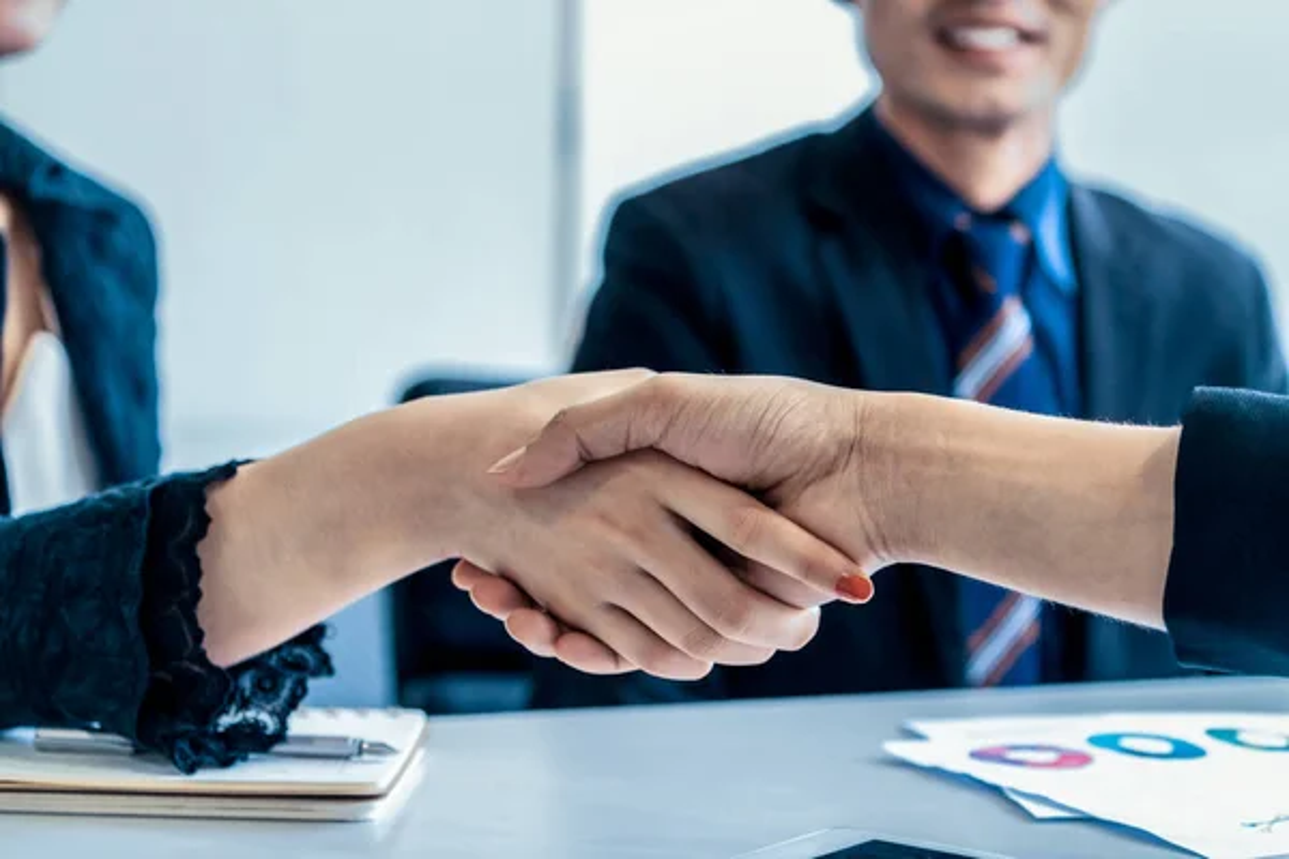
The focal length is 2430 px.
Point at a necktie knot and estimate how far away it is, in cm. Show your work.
Position in the image: (993, 252)
Endpoints: (980, 217), (1008, 295)
Size in the image = sqrt((1008 - 980)^2 + (295 - 217)^2) = 83 px
Physical size ≈ 4.7 cm
Depth = focal length * physical size / size in the image = 2430 * 4.7 / 83 = 137.6 cm
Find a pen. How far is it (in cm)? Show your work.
Position in the image: (280, 750)
Endpoints: (35, 741), (396, 750)
Size in the image = sqrt((396 - 35)^2 + (750 - 741)^2) = 361 px
Physical size ≈ 14.5 cm
Depth = focal length * physical size / size in the image = 2430 * 14.5 / 361 = 97.6 cm
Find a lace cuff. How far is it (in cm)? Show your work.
Position in the image: (179, 651)
Endpoints: (164, 482), (237, 761)
Size in the image = sqrt((237 - 164)^2 + (761 - 482)^2) = 288 px
Physical size ≈ 11.7 cm
Depth = focal length * physical size / size in the image = 2430 * 11.7 / 288 = 98.7 cm
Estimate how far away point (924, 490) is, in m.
0.987
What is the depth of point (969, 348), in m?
1.376
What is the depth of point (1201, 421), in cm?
91.2
